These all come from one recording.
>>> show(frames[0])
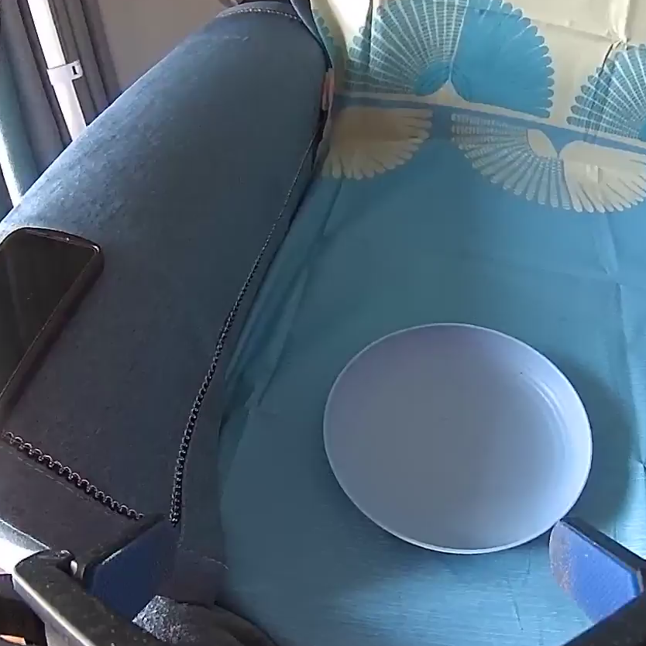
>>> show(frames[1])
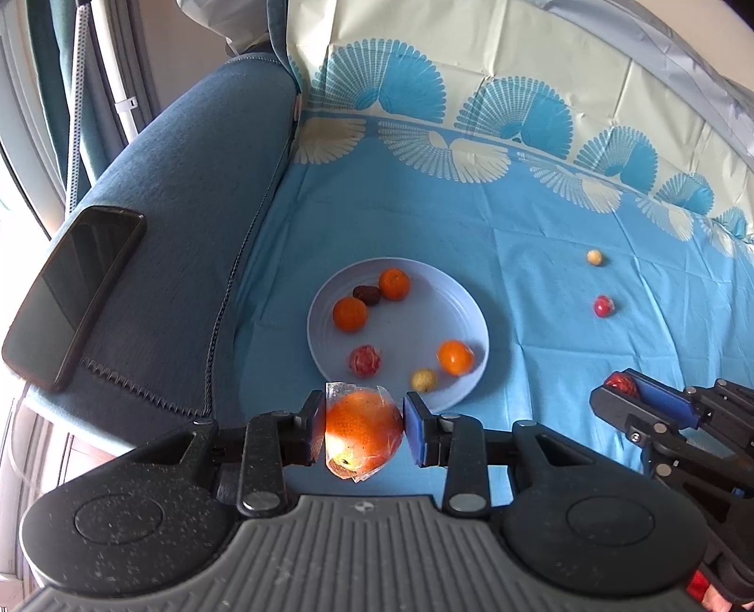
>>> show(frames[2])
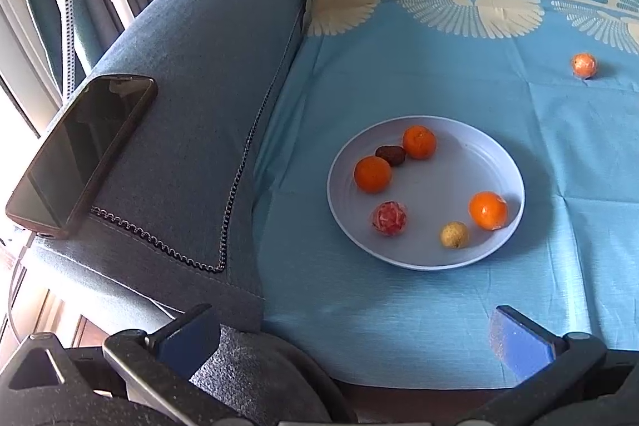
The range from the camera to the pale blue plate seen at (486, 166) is 43.5 centimetres.
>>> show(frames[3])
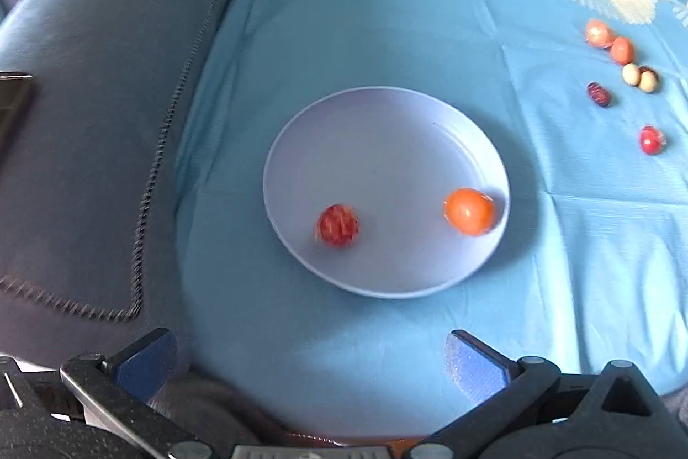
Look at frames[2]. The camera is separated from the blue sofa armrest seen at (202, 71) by 37.8 centimetres.
